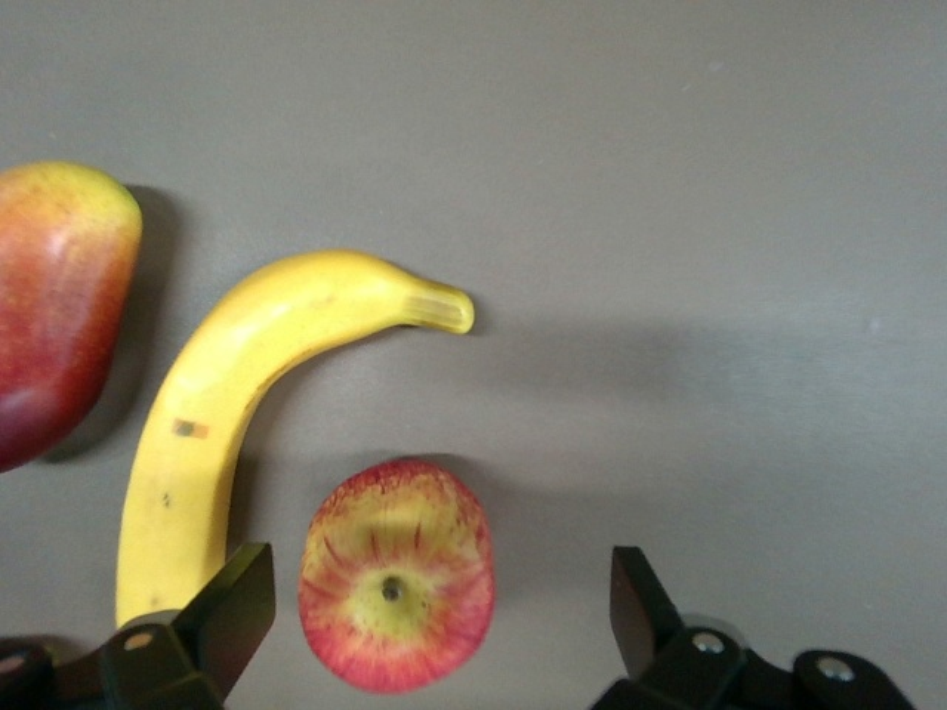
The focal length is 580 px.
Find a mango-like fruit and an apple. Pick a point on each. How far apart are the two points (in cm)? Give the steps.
Mango-like fruit: pixel (52, 311), depth ~ 19.1 cm
Apple: pixel (398, 593), depth ~ 18.1 cm
Difference across the image ~ 14.9 cm
Depth difference = 19.1 - 18.1 = 1.0 cm
Distance = sqrt(difference across the image**2 + depth difference**2) = sqrt(14.9**2 + 1.0**2) = 14.9 cm
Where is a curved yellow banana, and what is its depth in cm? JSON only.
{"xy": [222, 429], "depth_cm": 20.4}
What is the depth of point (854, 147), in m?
0.241
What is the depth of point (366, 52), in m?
0.235
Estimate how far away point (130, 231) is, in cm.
20.7
